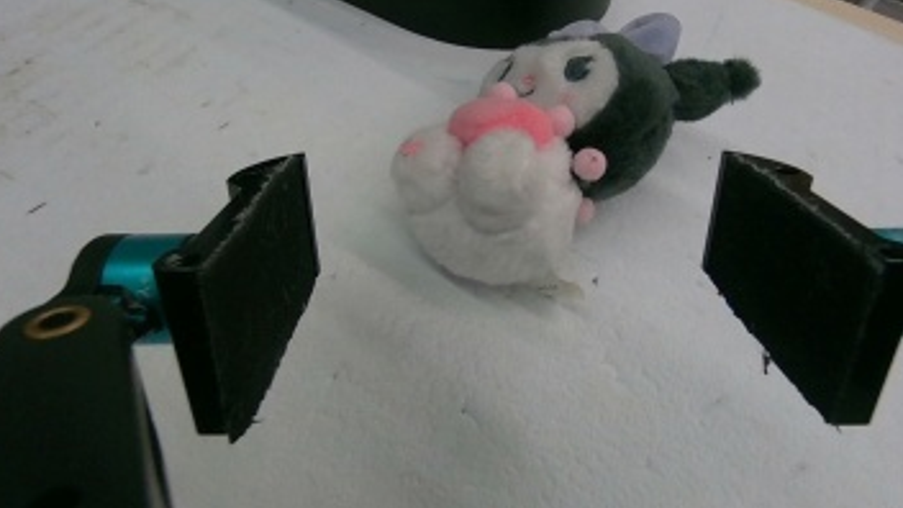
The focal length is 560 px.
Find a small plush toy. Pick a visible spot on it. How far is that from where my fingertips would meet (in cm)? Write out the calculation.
Where the fingertips would meet: pixel (510, 250), depth ≈ 11.2 cm
Small plush toy: pixel (483, 168), depth ≈ 14.4 cm
Forward = object depth - fingertip depth = 14.4 - 11.2 = 3.2 cm
Right of the fingertips ≈ -0.4 cm
Down from the fingertips ≈ -1.9 cm
Distance = √(forward² + right² + down²) = √(3.2² + (-0.4)² + (-1.9)²) = 3.7 cm
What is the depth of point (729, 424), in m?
0.162
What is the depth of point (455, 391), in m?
0.158
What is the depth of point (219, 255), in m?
0.072
